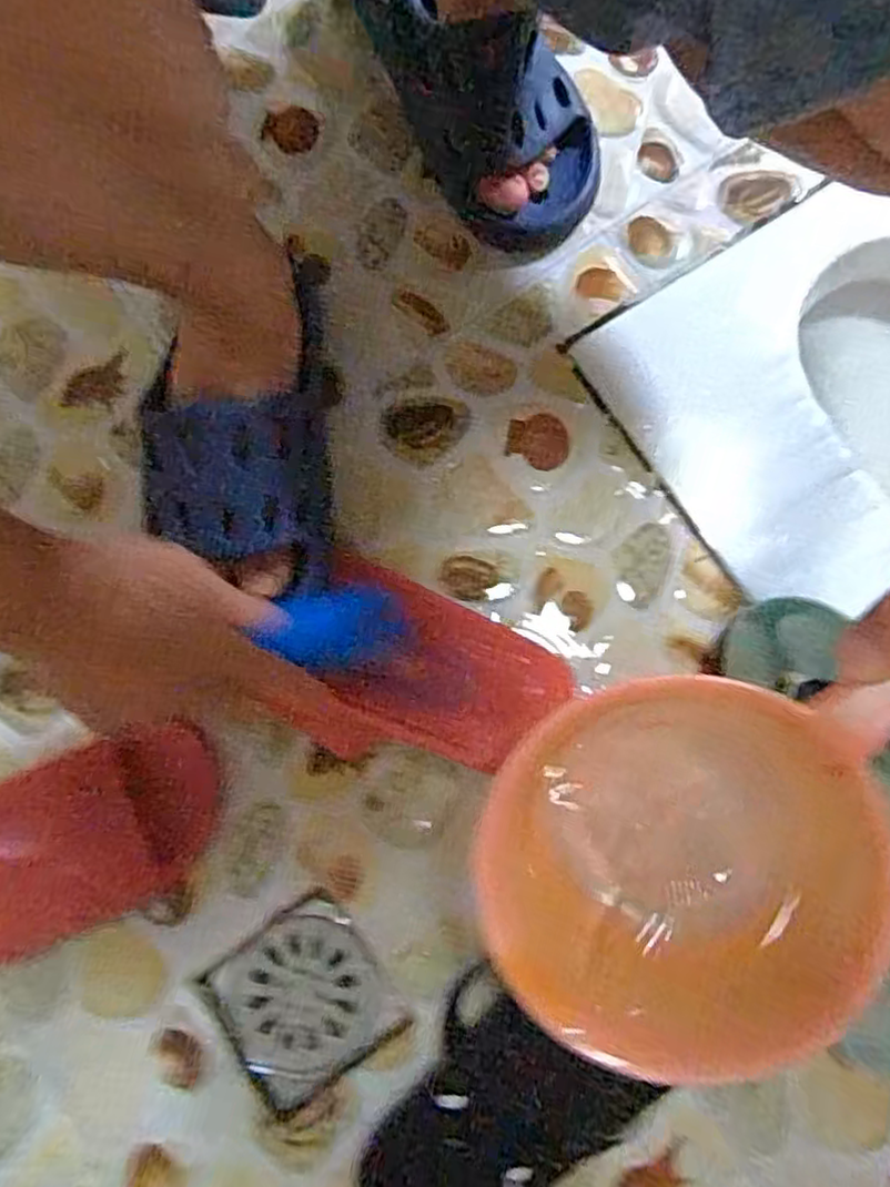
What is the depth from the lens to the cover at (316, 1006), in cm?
46.1
